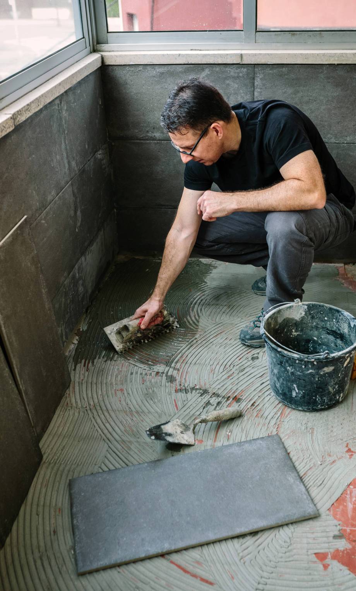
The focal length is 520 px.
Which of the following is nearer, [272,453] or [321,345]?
[272,453]

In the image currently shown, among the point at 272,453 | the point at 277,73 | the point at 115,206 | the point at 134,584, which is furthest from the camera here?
the point at 115,206

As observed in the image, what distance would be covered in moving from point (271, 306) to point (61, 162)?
113 centimetres

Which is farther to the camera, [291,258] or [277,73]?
[277,73]

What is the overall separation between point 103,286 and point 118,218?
48 centimetres

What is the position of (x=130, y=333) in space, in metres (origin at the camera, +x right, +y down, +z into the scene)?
(-0.22, 0.17, 2.36)

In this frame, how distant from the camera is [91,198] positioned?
2727mm

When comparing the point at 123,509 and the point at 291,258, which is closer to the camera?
the point at 123,509

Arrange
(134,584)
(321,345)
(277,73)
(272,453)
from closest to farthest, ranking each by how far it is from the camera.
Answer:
(134,584) → (272,453) → (321,345) → (277,73)

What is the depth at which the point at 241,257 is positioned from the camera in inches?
102

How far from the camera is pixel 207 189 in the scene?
7.90ft

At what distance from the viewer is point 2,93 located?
186 centimetres

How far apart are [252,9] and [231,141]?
97cm

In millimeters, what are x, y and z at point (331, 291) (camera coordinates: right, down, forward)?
(822, -23, 2770)

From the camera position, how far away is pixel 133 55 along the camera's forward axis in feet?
8.91

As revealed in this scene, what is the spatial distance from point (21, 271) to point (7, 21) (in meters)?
0.94

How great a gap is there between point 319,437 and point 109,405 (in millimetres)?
823

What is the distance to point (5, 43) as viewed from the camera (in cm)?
192

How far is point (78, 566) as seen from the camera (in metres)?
1.50

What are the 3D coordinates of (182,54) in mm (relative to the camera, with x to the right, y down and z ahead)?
(25, -1254, 2689)

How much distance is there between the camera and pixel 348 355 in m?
1.86

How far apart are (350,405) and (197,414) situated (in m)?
0.61

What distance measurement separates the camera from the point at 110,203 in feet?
10.1
